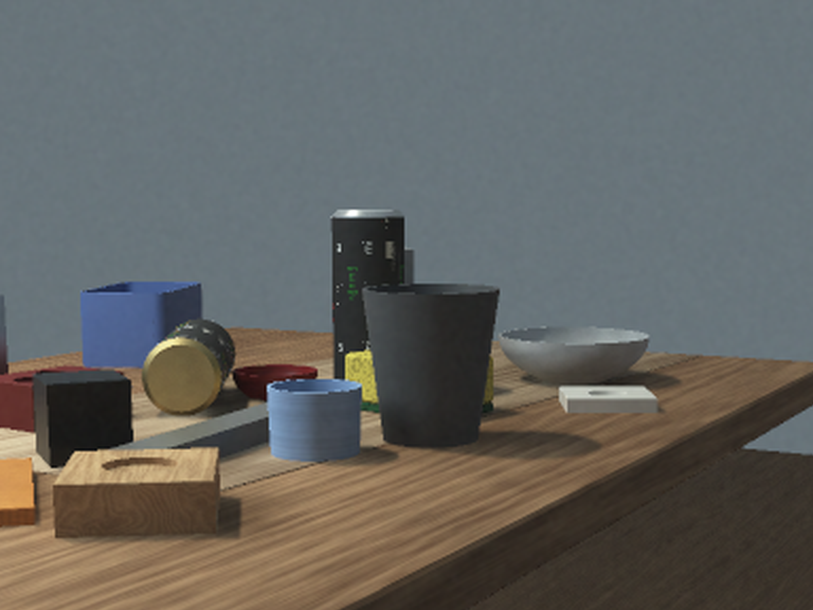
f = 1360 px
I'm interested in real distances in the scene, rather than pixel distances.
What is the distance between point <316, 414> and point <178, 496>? 6.5 inches
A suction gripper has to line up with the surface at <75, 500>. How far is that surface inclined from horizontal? 90 degrees
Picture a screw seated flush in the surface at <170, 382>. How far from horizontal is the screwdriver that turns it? 0 degrees
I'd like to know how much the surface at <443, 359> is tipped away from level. 82 degrees
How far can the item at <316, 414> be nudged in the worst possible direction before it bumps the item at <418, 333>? 0.7 inches
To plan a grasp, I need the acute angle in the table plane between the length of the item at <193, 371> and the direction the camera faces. 3 degrees
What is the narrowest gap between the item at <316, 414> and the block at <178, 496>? 3.4 inches
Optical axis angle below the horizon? 5 degrees
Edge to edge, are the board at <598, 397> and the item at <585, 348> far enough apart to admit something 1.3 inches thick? yes
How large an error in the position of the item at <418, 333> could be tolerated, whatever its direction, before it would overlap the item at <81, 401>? 5.7 inches
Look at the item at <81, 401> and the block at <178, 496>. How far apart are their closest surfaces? 3.0 inches
